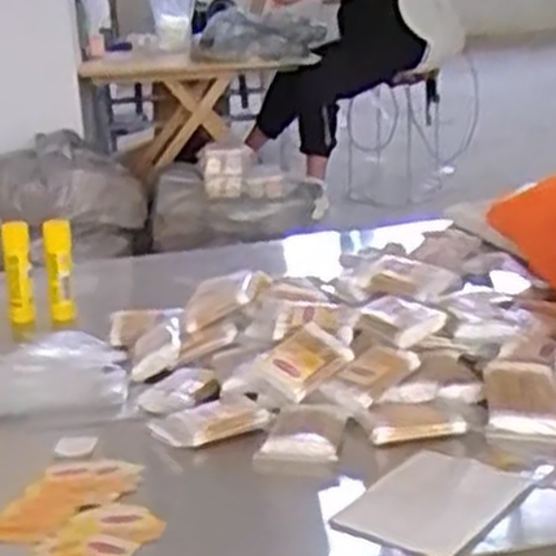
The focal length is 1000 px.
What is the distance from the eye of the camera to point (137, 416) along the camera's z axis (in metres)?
0.865

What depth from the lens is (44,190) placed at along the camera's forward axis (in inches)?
113.99

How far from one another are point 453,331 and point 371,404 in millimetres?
113

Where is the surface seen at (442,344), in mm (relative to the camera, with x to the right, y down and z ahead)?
(144, 59, 900)

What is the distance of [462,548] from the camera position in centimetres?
65.8

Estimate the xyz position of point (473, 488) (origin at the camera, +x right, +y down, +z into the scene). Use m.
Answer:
(0.137, 0.149, 0.712)

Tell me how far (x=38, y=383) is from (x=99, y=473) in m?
0.169

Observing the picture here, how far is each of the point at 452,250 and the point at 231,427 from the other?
0.521 m

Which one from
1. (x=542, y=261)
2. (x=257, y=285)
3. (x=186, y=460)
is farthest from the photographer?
(x=542, y=261)

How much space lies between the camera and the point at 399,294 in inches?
36.66

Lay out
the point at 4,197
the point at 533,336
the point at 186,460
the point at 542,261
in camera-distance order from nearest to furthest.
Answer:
1. the point at 186,460
2. the point at 533,336
3. the point at 542,261
4. the point at 4,197

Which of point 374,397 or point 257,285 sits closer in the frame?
point 374,397

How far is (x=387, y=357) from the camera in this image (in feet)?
2.856

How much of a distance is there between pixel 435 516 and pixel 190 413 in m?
0.253

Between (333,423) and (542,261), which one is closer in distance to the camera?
(333,423)

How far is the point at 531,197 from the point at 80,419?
23.34 inches

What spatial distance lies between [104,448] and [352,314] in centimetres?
26.5

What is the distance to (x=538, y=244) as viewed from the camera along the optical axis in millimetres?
1208

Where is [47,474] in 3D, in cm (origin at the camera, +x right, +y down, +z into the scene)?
(-18.2, 15.5, 77.3)

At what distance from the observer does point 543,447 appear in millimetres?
795

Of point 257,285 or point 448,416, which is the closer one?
point 448,416

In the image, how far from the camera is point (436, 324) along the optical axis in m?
0.894

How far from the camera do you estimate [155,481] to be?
0.773 m
